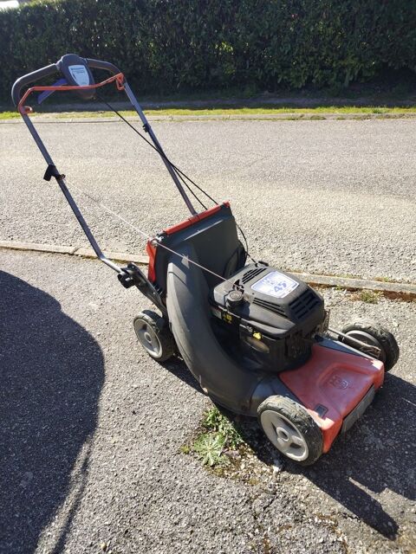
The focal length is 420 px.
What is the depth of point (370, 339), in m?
1.46
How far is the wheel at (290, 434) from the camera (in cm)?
122.1
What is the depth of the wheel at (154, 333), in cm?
164.5
